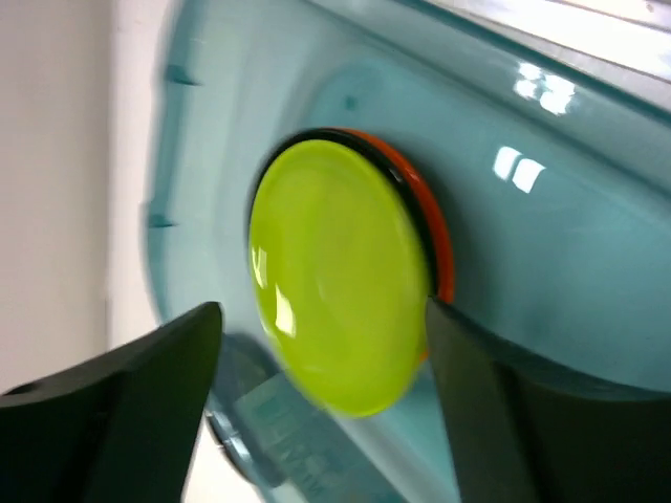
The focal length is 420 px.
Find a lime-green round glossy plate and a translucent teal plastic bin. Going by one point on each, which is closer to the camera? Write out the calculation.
Lime-green round glossy plate: pixel (339, 261), depth: about 21.8 cm
Translucent teal plastic bin: pixel (543, 161), depth: about 17.6 cm
Compare the depths: 17.6 < 21.8
Closer: translucent teal plastic bin
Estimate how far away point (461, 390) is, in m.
0.10
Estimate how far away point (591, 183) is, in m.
0.17
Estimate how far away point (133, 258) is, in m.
0.55
